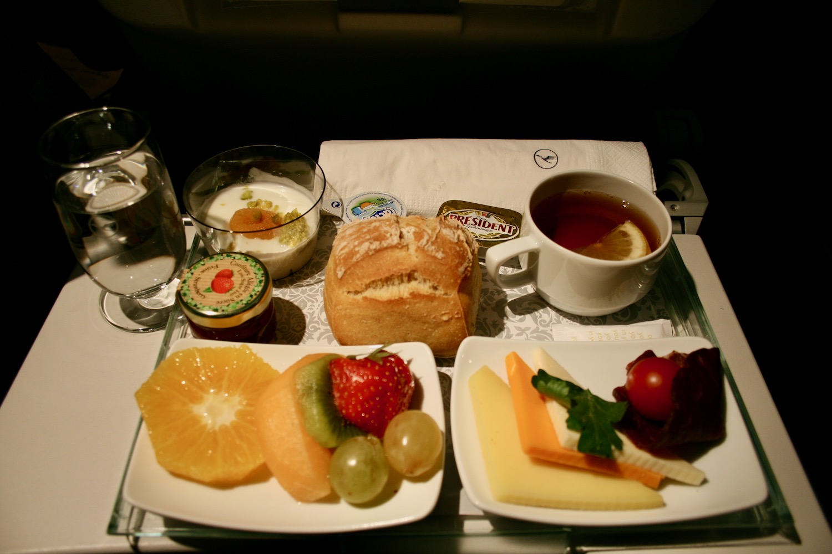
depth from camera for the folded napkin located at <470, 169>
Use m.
0.410 m
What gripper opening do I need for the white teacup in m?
0.075 m
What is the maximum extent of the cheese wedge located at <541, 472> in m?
0.085 m
